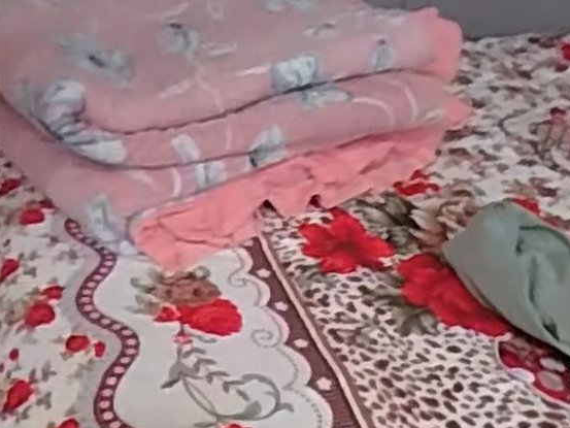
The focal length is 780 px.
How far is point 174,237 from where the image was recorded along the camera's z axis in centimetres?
67.2

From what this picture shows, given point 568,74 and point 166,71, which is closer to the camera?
point 166,71

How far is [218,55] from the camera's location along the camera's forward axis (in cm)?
75.2

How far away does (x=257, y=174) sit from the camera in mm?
720

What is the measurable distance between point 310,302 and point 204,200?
131 mm

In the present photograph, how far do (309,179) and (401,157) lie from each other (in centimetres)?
11.3

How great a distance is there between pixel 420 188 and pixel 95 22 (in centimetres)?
36.8

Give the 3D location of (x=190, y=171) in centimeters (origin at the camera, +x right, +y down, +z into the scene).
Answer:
(-8.3, -3.7, 68.0)

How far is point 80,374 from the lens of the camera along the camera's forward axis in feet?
1.78

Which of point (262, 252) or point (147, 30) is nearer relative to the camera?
point (262, 252)

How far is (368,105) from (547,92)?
371mm

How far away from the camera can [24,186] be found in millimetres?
738

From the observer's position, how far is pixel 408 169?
82.3 centimetres

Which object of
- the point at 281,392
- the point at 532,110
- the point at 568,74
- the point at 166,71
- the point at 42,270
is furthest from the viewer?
the point at 568,74

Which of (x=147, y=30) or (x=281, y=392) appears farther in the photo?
(x=147, y=30)

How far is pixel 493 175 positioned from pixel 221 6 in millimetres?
336

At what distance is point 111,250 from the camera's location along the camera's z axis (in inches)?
25.79

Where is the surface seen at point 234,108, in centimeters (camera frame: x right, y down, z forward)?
(-4.7, -9.7, 71.7)

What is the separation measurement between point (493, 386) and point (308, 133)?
0.29 metres

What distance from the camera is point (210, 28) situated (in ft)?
2.54

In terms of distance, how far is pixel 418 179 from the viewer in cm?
81.7

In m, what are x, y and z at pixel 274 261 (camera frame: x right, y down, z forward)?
(-0.009, 0.042, 0.690)

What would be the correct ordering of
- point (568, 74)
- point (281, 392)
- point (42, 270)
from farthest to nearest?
point (568, 74), point (42, 270), point (281, 392)
